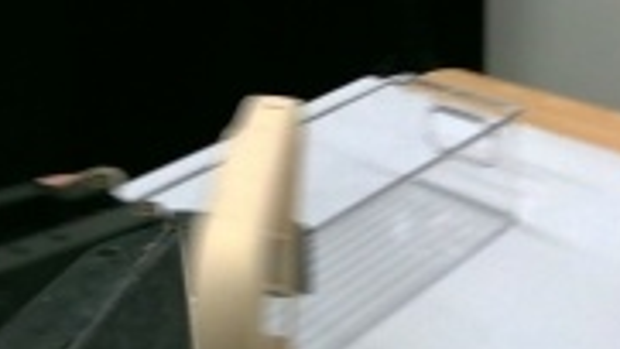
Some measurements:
the surface at (364, 316) depth from viewpoint	384 millimetres
distance the surface at (364, 316) to the surface at (566, 152)	214 millimetres
the surface at (566, 152) camera range	506 millimetres
